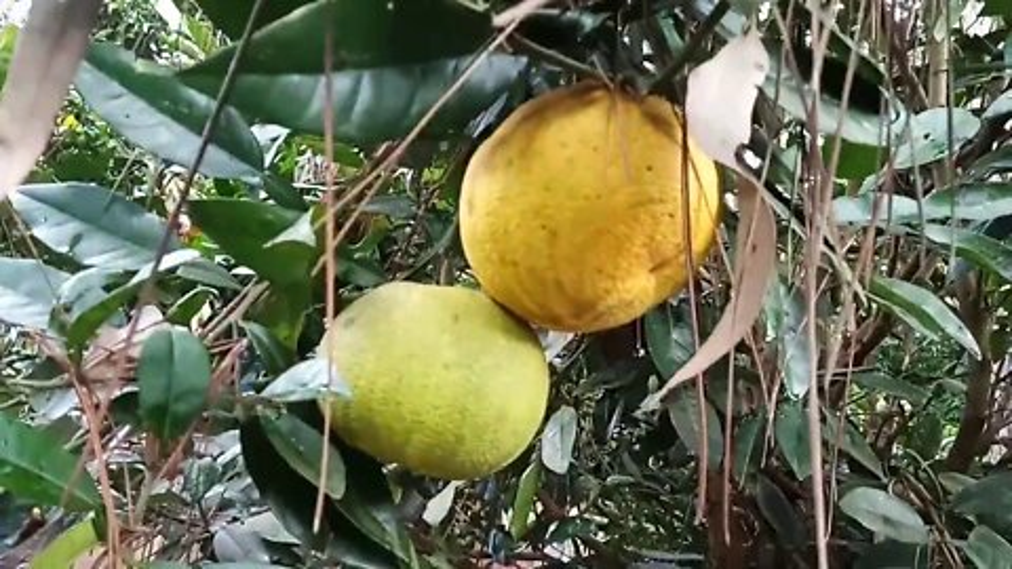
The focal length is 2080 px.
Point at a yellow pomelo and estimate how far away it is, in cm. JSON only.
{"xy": [587, 207], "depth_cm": 80.4}
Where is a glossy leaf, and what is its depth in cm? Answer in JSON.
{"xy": [376, 97], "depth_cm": 81.7}
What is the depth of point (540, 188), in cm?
80.9
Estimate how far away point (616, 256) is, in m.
0.816
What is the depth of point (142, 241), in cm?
97.9
